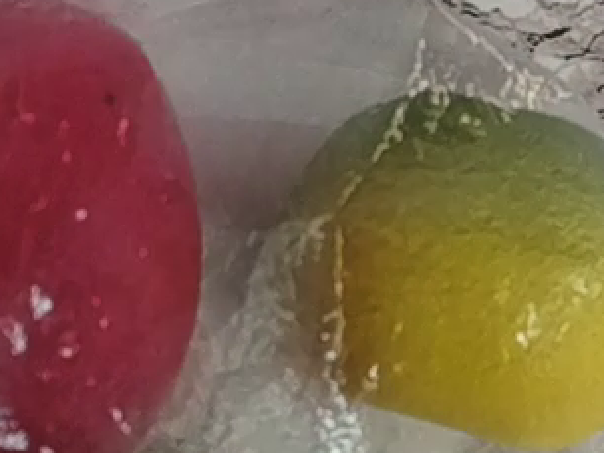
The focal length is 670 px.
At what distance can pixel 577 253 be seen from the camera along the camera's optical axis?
3.39 inches

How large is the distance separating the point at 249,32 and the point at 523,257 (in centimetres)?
8.8

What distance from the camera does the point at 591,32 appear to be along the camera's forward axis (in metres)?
0.197

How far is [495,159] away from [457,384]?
0.032 meters

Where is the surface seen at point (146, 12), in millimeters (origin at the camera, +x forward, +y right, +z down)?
(139, -34, -46)

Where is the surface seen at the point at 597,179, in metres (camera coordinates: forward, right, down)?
(0.094, 0.044, -0.008)

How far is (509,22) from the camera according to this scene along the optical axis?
0.182m

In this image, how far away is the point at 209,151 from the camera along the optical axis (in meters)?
0.133

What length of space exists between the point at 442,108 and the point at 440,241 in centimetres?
2.4

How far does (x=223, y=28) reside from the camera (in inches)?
5.68

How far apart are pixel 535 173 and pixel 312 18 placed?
0.081 m

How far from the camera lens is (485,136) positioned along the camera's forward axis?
96mm

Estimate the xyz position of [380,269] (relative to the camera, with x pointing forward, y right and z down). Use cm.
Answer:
(9.2, 1.1, 0.6)

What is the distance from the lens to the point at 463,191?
0.295ft

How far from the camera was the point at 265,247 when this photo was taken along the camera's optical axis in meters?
0.135

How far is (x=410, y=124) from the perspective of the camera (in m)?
0.098

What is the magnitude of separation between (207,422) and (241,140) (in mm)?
57
